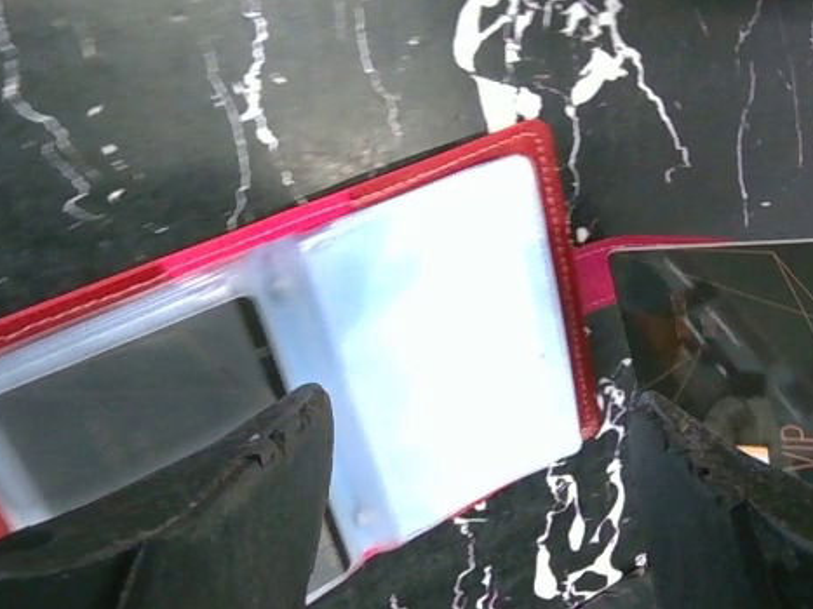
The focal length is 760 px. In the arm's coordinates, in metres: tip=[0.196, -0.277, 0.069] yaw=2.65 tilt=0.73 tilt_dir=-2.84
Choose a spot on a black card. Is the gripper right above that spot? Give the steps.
Black card: pixel (740, 312)
Going straight down, the gripper lands at: (385, 329)
Error right in the picture ≈ 0.066 m
Error up in the picture ≈ 0.007 m
Picture right, in the arm's axes = (cos(yaw), sin(yaw)) = (cos(2.65), sin(2.65)) = (-0.882, 0.472)
Picture up, in the arm's axes = (-sin(yaw), cos(yaw)) = (-0.472, -0.882)
Move = error right × picture right + error up × picture up = 0.066 × (-0.882, 0.472) + 0.007 × (-0.472, -0.882) = (-0.062, 0.025) m
Target = tip + move = (0.196, -0.277) + (-0.062, 0.025) = (0.134, -0.252) m
Distance to move = √((-0.062)² + 0.025²) = 0.067 m
Lined up (within 0.02 m)? 0.067 ≥ 0.02, so no
